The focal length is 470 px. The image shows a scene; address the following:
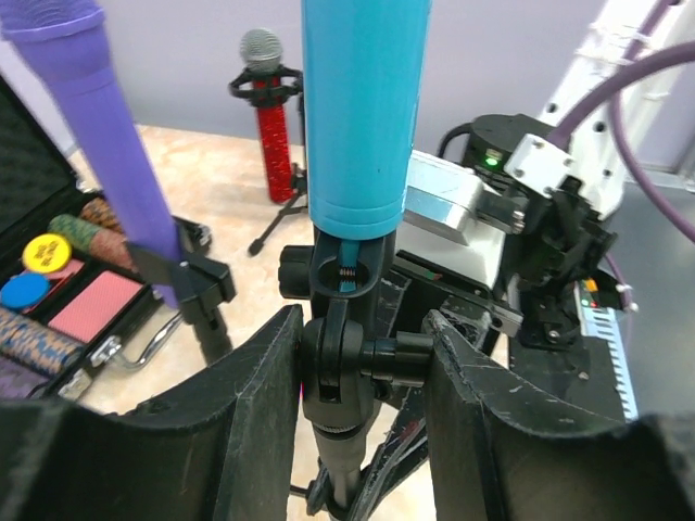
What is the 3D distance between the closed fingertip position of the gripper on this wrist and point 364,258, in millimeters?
20

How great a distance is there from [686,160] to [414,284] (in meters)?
0.765

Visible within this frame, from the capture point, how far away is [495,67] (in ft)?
2.358

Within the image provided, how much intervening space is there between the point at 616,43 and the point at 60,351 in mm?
547

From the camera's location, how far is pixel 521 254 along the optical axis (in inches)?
12.98

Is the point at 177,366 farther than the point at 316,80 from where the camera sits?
Yes

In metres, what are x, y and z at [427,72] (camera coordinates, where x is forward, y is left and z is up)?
(0.746, -0.128, 0.301)

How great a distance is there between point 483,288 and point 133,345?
443 mm

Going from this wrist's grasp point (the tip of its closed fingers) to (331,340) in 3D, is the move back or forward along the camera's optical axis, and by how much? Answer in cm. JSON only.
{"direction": "back", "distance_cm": 2.3}

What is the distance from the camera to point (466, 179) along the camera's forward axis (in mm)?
185

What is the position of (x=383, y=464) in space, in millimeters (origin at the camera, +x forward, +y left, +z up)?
(217, -17, -95)

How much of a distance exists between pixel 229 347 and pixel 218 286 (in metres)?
0.086

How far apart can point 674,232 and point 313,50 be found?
732 millimetres

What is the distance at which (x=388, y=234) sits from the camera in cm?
15.1

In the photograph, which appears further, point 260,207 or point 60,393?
point 260,207

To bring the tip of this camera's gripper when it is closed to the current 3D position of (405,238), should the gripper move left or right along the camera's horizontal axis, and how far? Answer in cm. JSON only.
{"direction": "right", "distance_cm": 2.5}

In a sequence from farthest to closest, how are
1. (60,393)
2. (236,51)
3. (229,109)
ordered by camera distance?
(229,109), (236,51), (60,393)

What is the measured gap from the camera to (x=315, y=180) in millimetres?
142

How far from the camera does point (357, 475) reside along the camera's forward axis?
0.678 feet

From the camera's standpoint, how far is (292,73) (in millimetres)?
602

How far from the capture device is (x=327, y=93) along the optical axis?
0.405 ft

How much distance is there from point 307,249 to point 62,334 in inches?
17.93

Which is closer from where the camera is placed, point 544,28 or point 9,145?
point 9,145

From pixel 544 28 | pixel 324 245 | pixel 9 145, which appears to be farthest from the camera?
pixel 544 28

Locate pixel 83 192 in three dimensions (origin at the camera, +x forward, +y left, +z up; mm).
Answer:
(654, 366, 94)

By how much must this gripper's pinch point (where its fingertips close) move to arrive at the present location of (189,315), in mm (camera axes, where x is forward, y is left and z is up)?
(156, 106, -16)

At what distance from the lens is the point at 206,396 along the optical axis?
8.1cm
